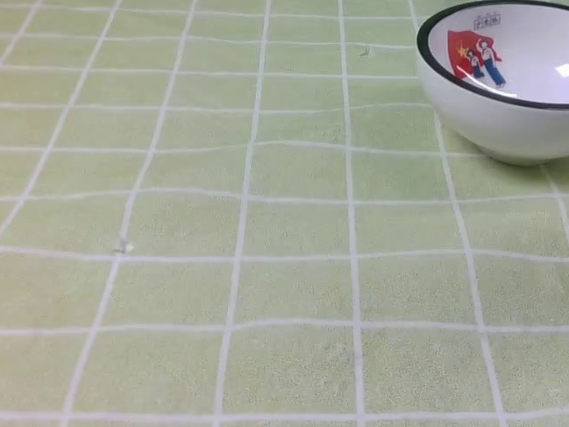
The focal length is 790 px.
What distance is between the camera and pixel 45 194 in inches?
14.30

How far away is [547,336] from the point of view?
0.949 ft

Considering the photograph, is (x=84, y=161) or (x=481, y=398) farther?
(x=84, y=161)

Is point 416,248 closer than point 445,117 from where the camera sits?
Yes

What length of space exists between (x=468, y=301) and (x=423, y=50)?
12.5 centimetres

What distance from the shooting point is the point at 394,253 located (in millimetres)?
327

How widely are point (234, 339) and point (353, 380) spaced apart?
47mm

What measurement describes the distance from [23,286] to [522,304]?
0.631 feet

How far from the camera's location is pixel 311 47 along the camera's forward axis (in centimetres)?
47.6

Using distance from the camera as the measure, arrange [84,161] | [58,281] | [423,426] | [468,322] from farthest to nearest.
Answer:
[84,161]
[58,281]
[468,322]
[423,426]

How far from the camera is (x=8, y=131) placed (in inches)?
15.85

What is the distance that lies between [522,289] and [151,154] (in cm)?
18.5

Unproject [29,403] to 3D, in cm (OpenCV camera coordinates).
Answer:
(-8.3, 6.2, 27.4)

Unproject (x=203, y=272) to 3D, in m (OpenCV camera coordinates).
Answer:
(-0.032, 0.023, 0.321)

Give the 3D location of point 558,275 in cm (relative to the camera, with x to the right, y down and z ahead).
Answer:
(11.2, 2.6, 31.5)

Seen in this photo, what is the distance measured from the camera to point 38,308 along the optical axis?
12.12 inches

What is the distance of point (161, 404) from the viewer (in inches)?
10.68

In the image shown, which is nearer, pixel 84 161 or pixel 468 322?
pixel 468 322

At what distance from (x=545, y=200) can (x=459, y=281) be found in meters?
0.07

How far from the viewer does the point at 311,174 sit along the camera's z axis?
0.37 meters

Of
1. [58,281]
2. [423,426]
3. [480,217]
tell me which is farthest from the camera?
[480,217]

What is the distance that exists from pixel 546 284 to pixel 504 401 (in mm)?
64

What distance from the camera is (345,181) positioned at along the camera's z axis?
14.48 inches
